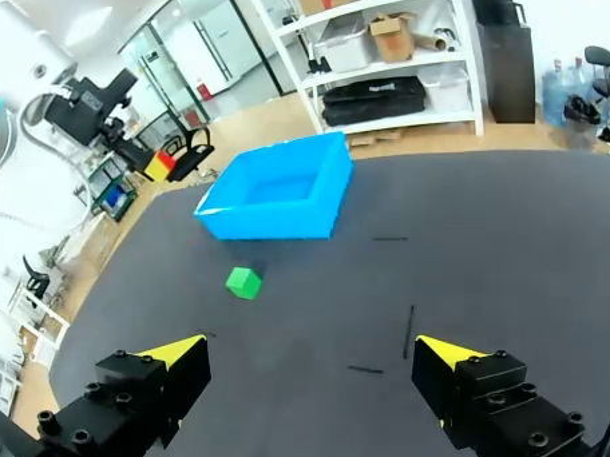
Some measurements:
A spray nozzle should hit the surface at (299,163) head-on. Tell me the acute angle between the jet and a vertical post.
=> Roughly 86 deg
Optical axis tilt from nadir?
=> Roughly 50 deg
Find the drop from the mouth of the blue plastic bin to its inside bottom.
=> Roughly 0.07 m
